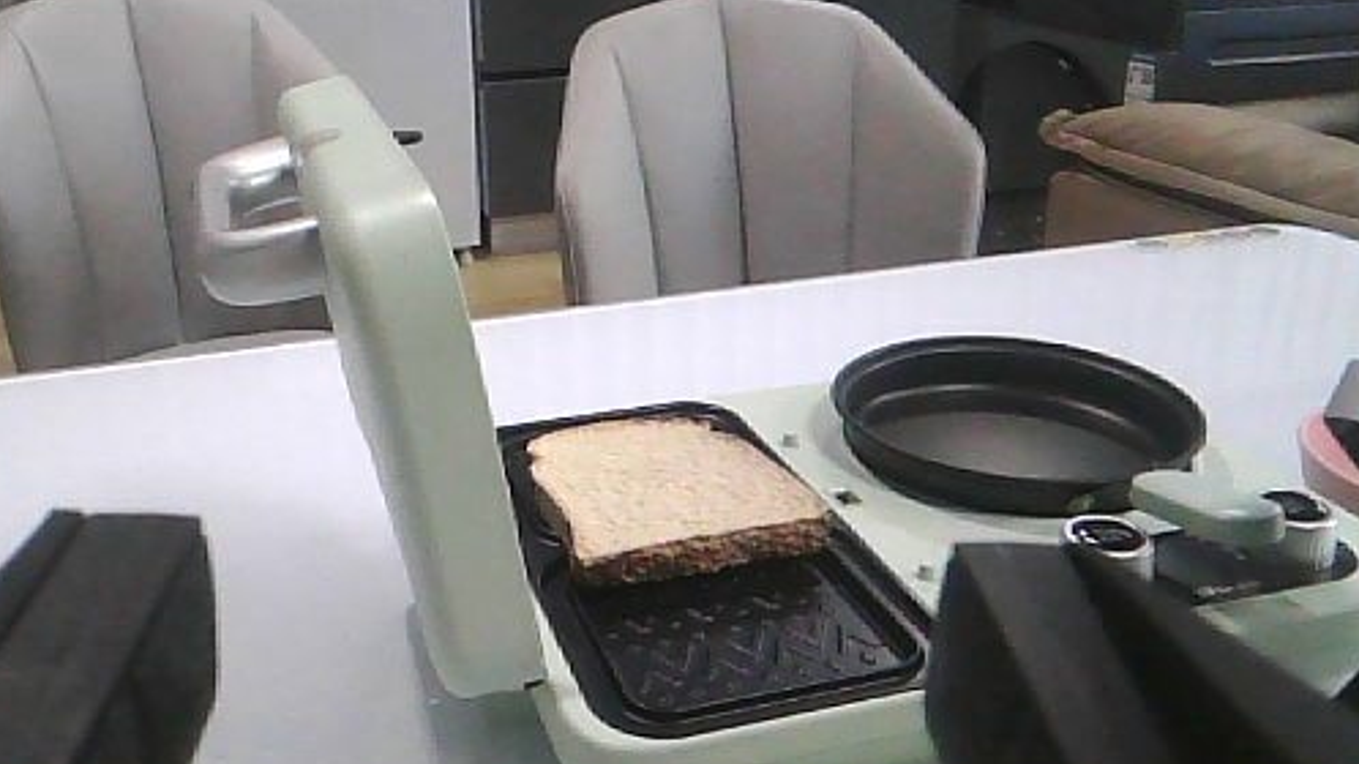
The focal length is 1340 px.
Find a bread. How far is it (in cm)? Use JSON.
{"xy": [648, 497], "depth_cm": 55.5}
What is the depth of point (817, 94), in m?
1.50
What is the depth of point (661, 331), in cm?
94.0
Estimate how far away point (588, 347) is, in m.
0.92
